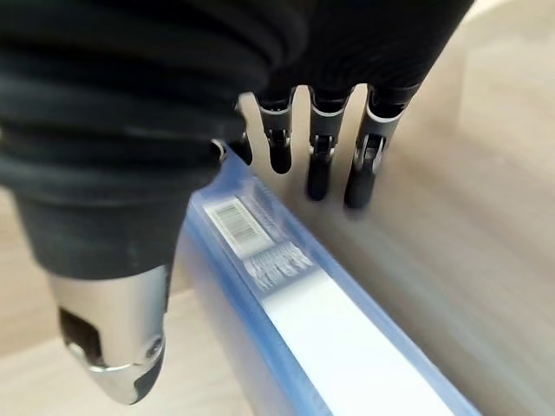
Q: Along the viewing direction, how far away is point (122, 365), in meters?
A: 0.073
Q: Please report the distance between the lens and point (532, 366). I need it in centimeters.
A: 12.4
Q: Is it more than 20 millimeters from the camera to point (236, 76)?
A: yes
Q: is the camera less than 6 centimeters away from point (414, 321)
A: no
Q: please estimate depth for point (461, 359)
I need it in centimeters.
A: 13.1
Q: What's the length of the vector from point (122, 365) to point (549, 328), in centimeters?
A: 18.2
